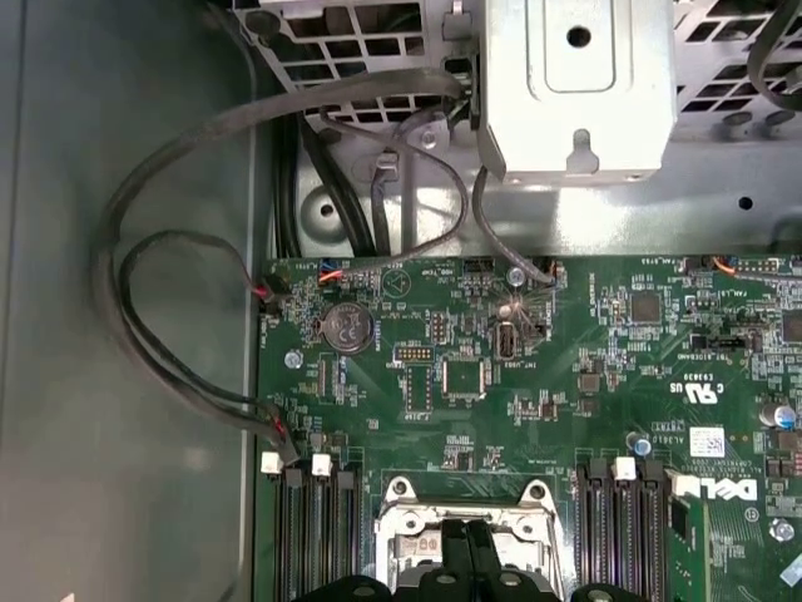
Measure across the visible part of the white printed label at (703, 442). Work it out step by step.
True size ≈ 1.4 cm
Edges: (689, 442), (724, 442)
Size in the image = 724 - 689 = 35 px
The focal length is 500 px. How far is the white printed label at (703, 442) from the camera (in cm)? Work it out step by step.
Distance from the camera = focal length * true size / size in the image = 500 * 1.4 / 35 = 20.0 cm
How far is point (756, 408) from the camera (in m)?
0.19
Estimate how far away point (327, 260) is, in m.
0.21
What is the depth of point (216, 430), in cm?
18.5
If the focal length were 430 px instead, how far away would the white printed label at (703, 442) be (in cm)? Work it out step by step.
Distance from the camera = focal length * true size / size in the image = 430 * 1.4 / 35 = 17.2 cm
